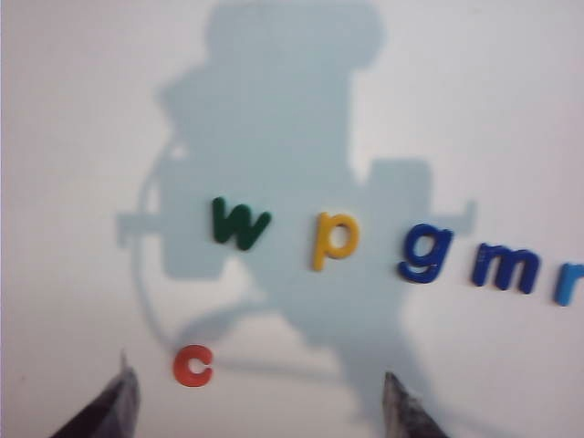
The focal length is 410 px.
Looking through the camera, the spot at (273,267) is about 23.2 centimeters away.
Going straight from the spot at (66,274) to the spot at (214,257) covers 8.5 centimeters.
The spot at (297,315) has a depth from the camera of 23.7 centimeters.
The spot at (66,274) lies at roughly 23.5 centimeters from the camera.
